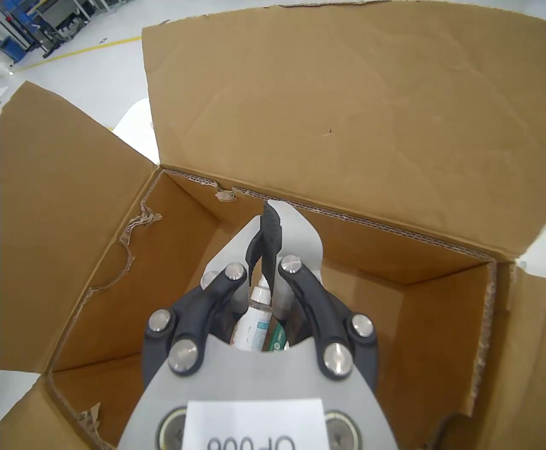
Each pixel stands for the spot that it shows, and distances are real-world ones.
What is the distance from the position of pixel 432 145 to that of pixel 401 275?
0.16 metres

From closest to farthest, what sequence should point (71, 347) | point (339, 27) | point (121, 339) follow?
point (339, 27)
point (71, 347)
point (121, 339)

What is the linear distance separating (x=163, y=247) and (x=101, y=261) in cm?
6.8

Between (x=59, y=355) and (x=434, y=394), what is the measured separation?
316 millimetres

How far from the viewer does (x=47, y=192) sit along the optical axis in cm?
16.3

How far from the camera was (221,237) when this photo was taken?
1.144 ft

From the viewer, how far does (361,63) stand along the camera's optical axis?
0.11m

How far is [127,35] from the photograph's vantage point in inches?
95.67

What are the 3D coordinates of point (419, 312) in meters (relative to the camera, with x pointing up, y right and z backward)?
(-0.091, 0.153, -0.190)

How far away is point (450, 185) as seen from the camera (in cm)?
11.3

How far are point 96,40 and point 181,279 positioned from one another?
4287 mm

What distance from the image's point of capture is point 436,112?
103 millimetres

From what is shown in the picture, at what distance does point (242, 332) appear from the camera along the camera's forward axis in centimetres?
26.2

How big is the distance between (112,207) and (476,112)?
283 millimetres

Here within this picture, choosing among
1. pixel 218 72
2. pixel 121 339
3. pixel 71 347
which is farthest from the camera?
pixel 121 339

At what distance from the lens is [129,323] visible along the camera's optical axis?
242 millimetres

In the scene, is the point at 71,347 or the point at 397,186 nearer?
the point at 397,186

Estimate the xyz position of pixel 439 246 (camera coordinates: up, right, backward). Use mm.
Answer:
(-17, 119, -131)

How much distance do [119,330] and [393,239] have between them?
0.976ft

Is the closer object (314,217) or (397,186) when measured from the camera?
(397,186)

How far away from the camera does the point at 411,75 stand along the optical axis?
10.2 cm

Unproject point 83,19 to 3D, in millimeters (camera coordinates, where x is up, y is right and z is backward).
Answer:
(3708, -3278, -3307)

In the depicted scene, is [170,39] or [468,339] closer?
[468,339]
